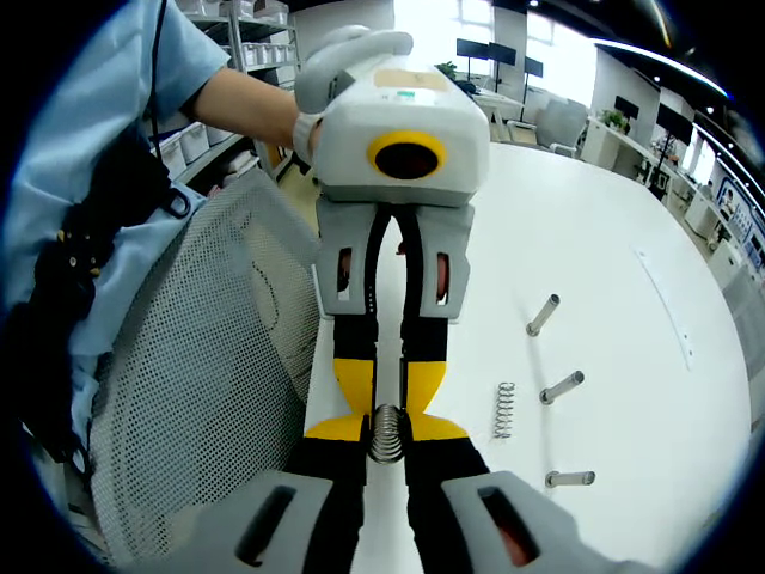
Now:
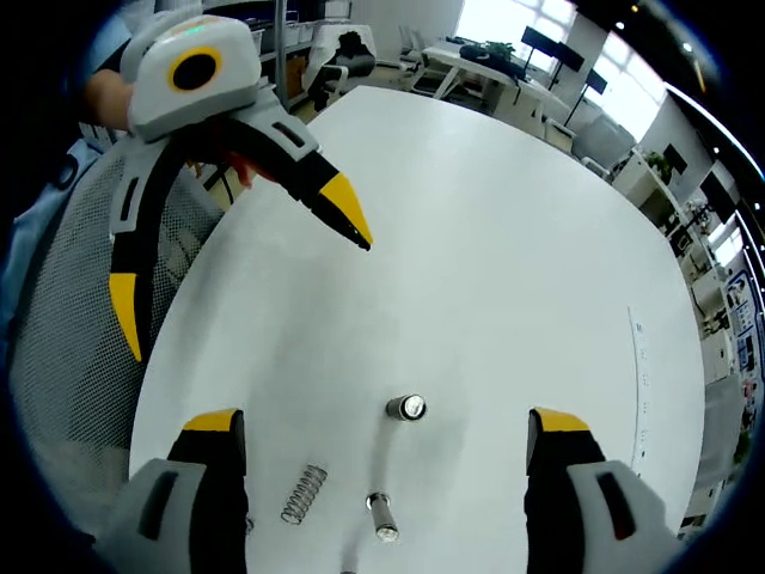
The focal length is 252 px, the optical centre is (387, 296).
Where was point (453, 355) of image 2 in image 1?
[544, 293]
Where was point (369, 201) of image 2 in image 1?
hidden
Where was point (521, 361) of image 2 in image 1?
[579, 288]
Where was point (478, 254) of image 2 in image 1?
[526, 235]
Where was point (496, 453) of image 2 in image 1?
[594, 342]
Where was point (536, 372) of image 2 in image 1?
[590, 292]
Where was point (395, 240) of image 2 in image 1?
[477, 239]
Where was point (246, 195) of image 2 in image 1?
hidden
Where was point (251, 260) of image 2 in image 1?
[388, 272]
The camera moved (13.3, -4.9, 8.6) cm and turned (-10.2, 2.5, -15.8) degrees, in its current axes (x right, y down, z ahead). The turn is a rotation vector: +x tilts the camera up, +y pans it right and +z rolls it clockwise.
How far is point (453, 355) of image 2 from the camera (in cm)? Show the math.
Match in image 1: (544, 293)
Lens distortion: too large to triangulate
Estimated depth ~ 19.8 cm
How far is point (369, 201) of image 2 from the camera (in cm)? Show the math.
Match in image 1: hidden, so can't triangulate
Estimated depth ~ 26.3 cm
